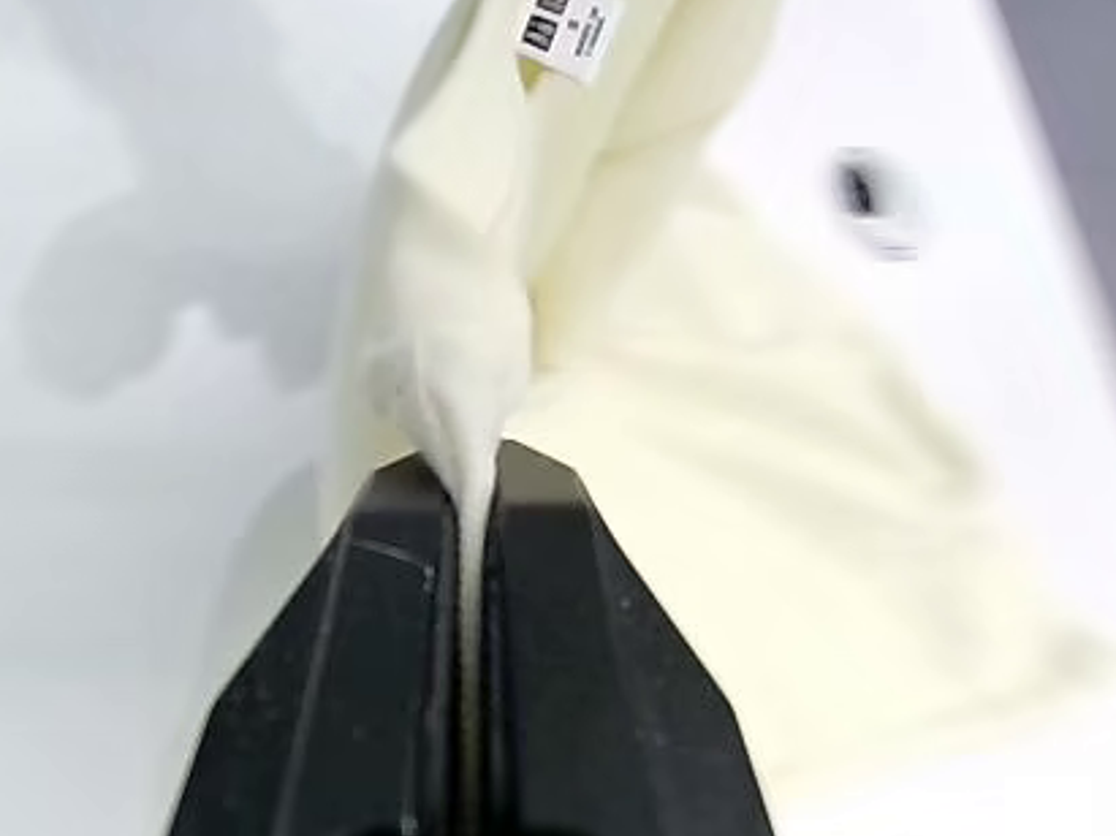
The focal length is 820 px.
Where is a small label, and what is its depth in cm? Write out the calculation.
Location: (566, 23)
Edges: (527, 9), (608, 40)
Apparent size = √((608 − 527)² + (40 − 9)²) = 87 px
True size ≈ 1.4 cm
Distance from the camera = focal length × true size / apparent size = 820 × 1.4 / 87 = 13.2 cm
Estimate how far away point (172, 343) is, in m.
0.238
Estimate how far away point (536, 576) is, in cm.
6.8
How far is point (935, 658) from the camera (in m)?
0.305
